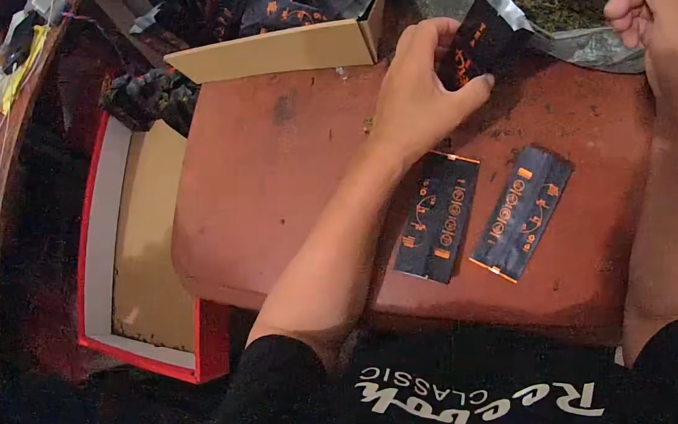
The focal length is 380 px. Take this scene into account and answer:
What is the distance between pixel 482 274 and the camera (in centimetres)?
35.4

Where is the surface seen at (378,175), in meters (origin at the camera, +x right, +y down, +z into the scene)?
(0.033, -0.031, 0.319)

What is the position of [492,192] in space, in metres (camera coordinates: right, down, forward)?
(0.155, -0.020, 0.362)

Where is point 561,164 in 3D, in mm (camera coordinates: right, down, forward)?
(220, -49, 330)

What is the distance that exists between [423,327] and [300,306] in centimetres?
12.6

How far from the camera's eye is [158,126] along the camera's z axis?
2.401ft

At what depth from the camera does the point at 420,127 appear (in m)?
0.301

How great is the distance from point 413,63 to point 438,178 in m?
0.128

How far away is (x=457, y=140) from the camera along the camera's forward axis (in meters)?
0.382

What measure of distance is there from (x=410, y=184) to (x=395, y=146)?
0.279 ft

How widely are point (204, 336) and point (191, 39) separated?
40.7cm

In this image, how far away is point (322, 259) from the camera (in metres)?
0.336

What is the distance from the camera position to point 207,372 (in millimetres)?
506

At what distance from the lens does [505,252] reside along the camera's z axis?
349mm

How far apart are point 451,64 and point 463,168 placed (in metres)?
0.109

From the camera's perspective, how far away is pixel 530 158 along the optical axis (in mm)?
342

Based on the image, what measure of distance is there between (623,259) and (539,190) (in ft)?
0.394

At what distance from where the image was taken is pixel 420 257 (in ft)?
1.177
